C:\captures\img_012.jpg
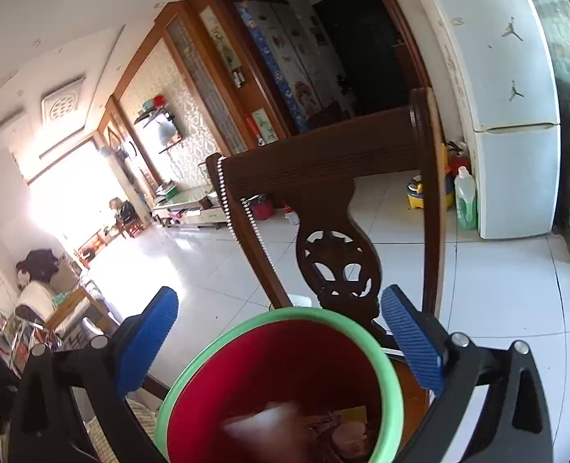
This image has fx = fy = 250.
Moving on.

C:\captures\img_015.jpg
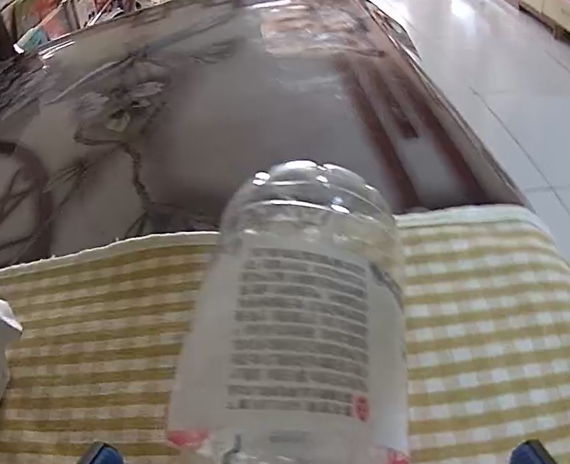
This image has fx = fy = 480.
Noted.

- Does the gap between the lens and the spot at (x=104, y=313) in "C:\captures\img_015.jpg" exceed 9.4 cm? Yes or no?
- Yes.
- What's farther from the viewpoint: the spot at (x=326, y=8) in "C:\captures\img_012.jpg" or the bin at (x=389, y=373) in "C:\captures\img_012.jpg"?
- That's the spot at (x=326, y=8) in "C:\captures\img_012.jpg".
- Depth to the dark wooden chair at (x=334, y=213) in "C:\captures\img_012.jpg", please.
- The dark wooden chair at (x=334, y=213) in "C:\captures\img_012.jpg" sits about 40.7 cm away.
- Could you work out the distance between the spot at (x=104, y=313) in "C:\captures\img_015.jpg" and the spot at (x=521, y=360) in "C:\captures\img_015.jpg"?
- approx 16.9 cm
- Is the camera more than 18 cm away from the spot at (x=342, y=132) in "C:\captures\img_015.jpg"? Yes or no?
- Yes.
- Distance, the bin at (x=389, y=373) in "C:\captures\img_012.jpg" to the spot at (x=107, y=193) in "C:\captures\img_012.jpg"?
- Best guess: 549.5 cm.
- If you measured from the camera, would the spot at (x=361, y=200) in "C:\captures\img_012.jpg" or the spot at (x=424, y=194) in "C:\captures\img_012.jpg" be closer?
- Closer: the spot at (x=424, y=194) in "C:\captures\img_012.jpg"
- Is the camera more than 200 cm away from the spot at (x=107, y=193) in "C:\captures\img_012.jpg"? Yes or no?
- Yes.
